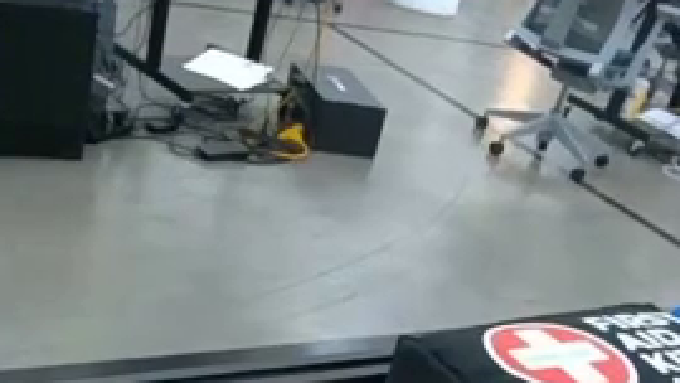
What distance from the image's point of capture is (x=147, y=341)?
6.142ft

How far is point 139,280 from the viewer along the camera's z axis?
6.962ft

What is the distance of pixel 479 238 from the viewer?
9.569 ft

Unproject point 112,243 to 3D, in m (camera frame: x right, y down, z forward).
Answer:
(-0.646, 0.148, 2.279)

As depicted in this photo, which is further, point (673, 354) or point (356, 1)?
point (356, 1)

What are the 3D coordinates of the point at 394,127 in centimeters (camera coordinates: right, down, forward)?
(24.0, -28.1, 381.7)

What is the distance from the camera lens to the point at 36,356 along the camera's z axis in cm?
172.2

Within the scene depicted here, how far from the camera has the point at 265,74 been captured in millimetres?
3305

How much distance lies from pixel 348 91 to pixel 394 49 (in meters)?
1.692

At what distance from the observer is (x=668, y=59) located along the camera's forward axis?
15.051 ft

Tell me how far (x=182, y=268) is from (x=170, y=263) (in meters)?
0.043

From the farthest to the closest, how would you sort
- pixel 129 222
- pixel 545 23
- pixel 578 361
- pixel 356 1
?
1. pixel 356 1
2. pixel 545 23
3. pixel 129 222
4. pixel 578 361

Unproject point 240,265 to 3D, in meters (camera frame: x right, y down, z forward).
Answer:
(-0.289, 0.216, 2.331)

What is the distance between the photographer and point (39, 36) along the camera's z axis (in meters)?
2.581

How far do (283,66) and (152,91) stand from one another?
817 millimetres

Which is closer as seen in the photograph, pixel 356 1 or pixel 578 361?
pixel 578 361

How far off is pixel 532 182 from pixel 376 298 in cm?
148.8

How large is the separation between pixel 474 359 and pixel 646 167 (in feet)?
13.744

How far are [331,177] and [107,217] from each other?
0.989 m

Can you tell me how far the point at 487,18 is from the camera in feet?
19.064

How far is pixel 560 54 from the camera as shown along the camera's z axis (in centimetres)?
342.8

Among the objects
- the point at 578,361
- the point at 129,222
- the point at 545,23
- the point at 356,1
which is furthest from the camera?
the point at 356,1
